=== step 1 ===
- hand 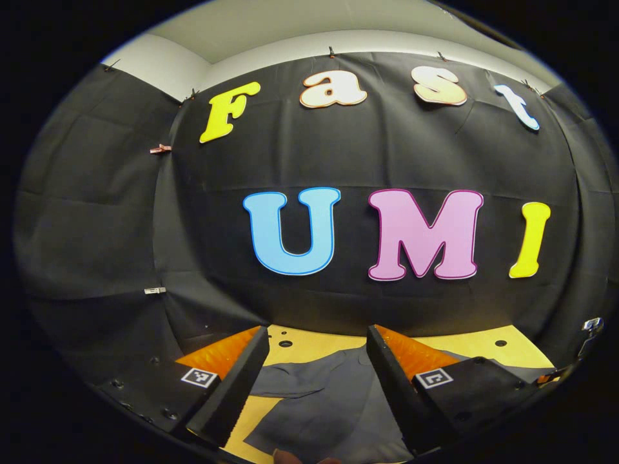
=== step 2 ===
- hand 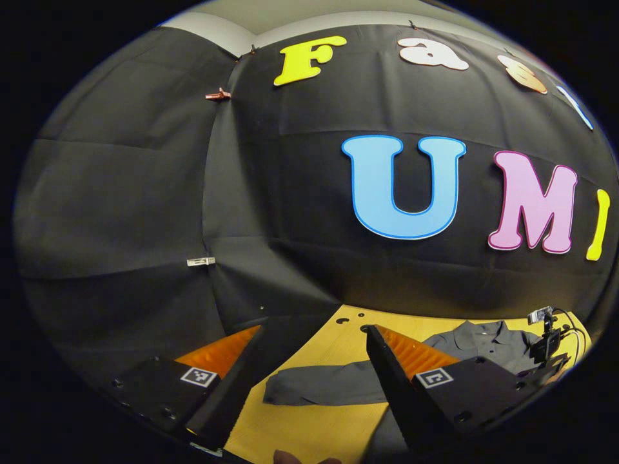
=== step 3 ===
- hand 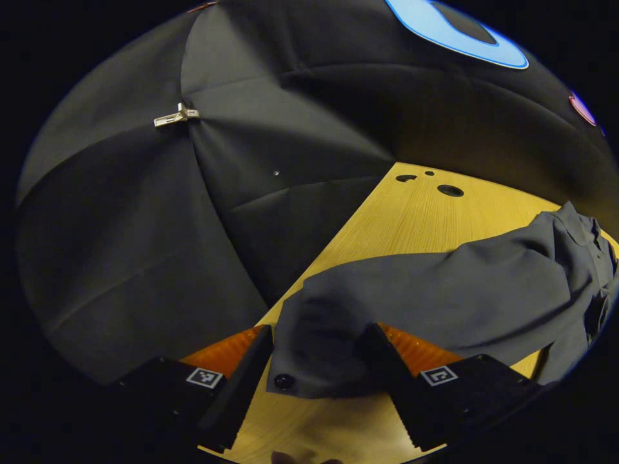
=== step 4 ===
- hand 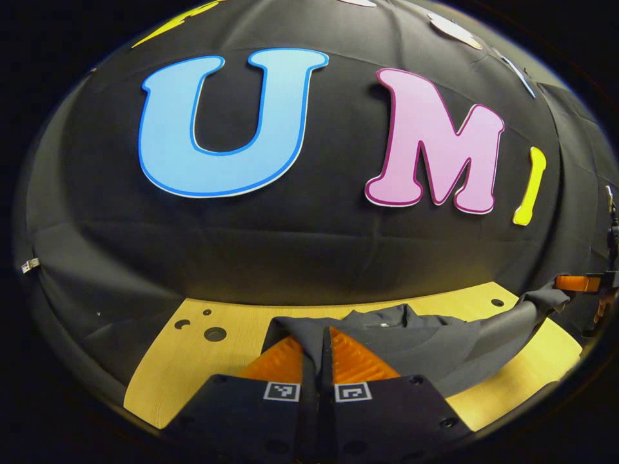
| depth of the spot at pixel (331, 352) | 9.9cm |
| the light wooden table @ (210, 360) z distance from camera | 30.8cm |
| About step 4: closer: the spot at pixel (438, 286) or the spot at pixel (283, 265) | the spot at pixel (283, 265) |
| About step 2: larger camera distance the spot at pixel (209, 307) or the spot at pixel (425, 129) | the spot at pixel (209, 307) |
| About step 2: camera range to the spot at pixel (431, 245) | 49.5cm |
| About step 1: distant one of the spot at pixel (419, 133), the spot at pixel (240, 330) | the spot at pixel (240, 330) |
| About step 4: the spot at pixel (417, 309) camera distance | 48.7cm |
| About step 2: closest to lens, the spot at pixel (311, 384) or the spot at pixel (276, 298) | the spot at pixel (311, 384) |
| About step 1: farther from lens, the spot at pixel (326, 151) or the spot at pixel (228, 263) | the spot at pixel (228, 263) |
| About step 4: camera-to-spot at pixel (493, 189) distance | 34.3cm |
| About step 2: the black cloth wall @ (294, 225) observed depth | 67.0cm |
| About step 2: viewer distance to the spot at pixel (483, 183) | 38.4cm |
